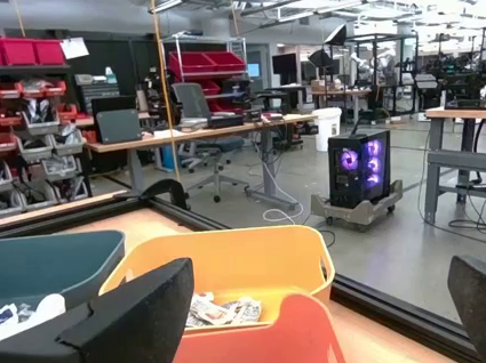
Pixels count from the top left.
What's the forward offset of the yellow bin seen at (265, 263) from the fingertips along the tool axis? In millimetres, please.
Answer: 296 mm forward.
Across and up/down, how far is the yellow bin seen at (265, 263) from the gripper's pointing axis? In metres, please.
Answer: It's 0.031 m left and 0.163 m down in the gripper's frame.
